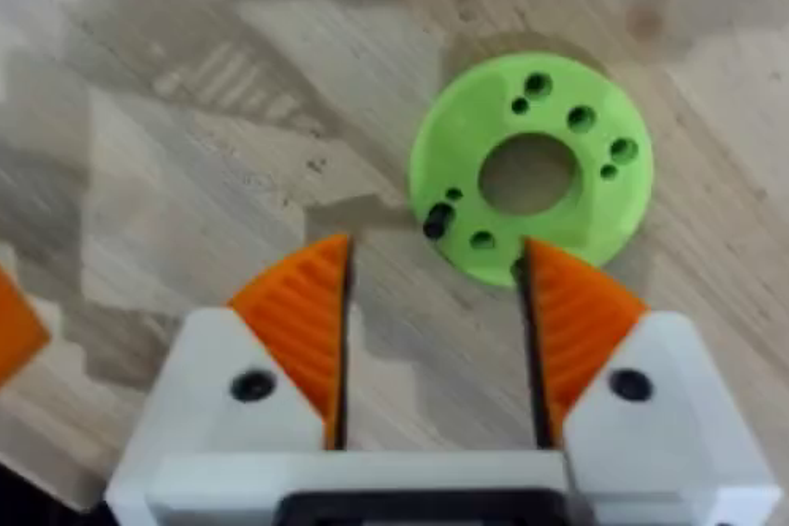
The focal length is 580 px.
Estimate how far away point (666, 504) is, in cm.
9.5
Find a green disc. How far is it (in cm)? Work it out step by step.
Pixel: (529, 92)
Endpoints: (410, 192), (648, 138)
Span in pixels = √((648 − 410)² + (192 − 138)²) = 244 px
Actual span ≈ 8.7 cm
Depth = focal length × actual span / span in pixels = 580 × 8.7 / 244 = 20.7 cm
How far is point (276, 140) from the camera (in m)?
0.230
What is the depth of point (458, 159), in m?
0.210
